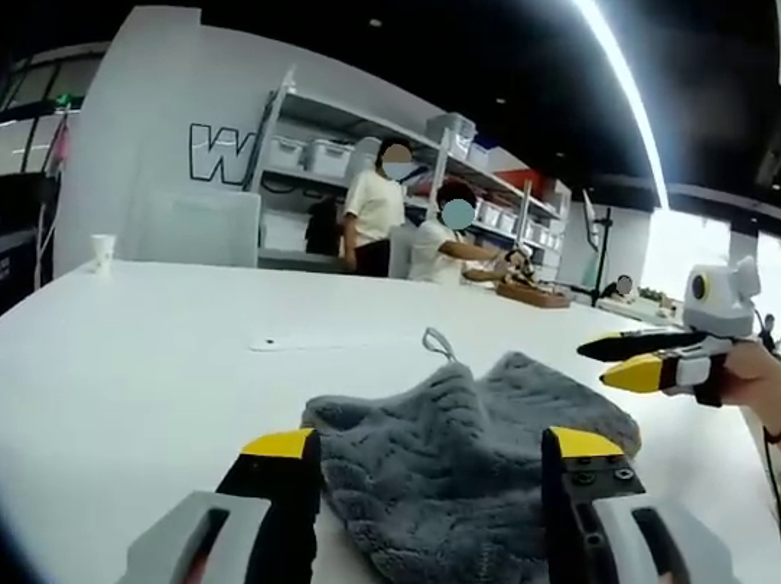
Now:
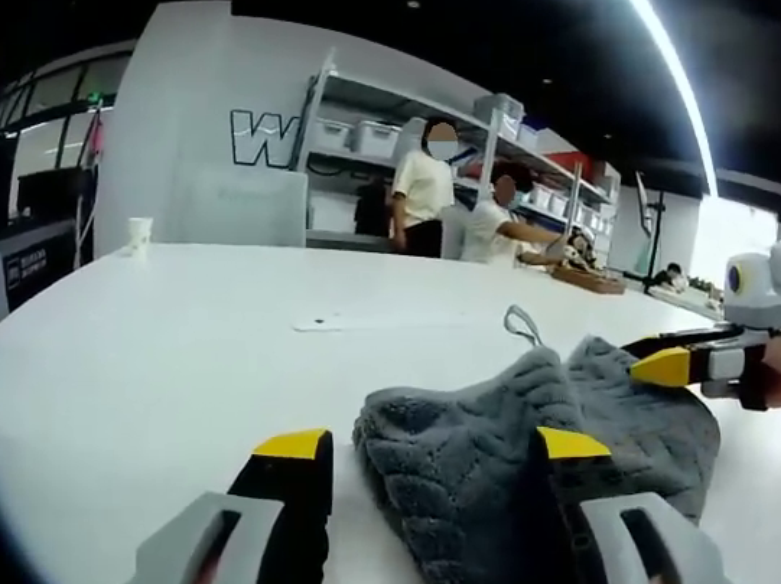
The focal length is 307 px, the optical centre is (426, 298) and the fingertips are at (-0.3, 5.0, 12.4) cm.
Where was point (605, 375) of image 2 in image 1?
[522, 385]
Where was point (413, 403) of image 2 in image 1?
[342, 407]
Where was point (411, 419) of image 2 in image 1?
[339, 419]
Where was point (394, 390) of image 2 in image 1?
[328, 397]
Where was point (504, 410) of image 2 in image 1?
[422, 413]
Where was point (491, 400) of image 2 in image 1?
[412, 405]
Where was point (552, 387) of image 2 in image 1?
[458, 394]
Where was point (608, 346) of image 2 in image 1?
[527, 360]
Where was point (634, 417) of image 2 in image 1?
[543, 420]
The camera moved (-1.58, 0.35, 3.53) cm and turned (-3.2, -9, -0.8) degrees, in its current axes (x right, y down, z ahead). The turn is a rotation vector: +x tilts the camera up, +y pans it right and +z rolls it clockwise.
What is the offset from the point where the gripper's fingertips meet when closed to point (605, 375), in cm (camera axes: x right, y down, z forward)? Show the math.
Match in image 1: (522, 385)
Lens distortion: too large to triangulate
Estimated depth ≈ 19.8 cm
Right of the camera ≈ 13.6 cm
Down from the camera ≈ 5.9 cm
Offset = (right, down, depth) - fingertips = (13.6, 5.9, 19.8) - (-0.3, 5.0, 12.4) = (13.9, 0.9, 7.4) cm
Between the fingers? no
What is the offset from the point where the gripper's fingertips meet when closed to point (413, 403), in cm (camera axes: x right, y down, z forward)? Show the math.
Match in image 1: (342, 407)
Lens distortion: too large to triangulate
Estimated depth ≈ 13.2 cm
Right of the camera ≈ -0.6 cm
Down from the camera ≈ 4.7 cm
Offset = (right, down, depth) - fingertips = (-0.6, 4.7, 13.2) - (-0.3, 5.0, 12.4) = (-0.3, -0.3, 0.8) cm
Between the fingers? maybe
